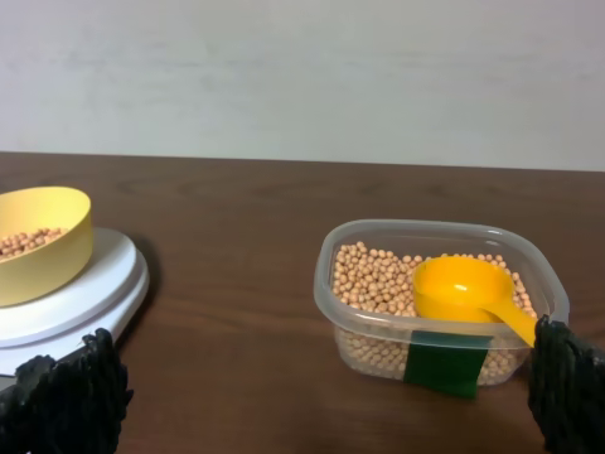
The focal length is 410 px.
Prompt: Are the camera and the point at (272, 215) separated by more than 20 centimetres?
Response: Yes

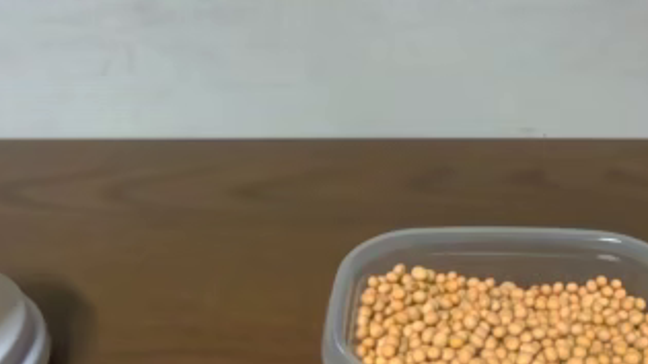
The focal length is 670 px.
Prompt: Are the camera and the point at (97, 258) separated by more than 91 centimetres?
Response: No

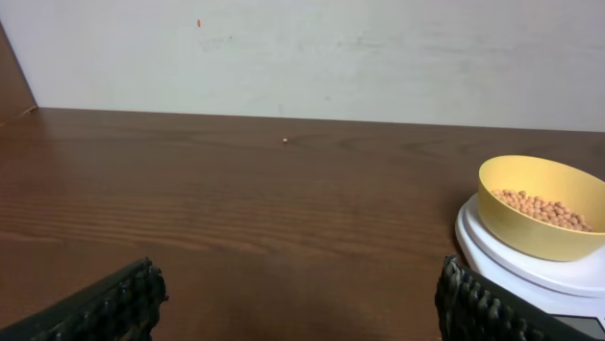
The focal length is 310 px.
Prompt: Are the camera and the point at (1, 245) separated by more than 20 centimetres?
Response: Yes

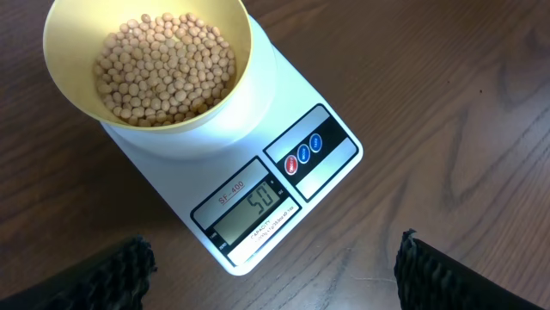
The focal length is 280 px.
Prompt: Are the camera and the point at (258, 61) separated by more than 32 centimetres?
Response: No

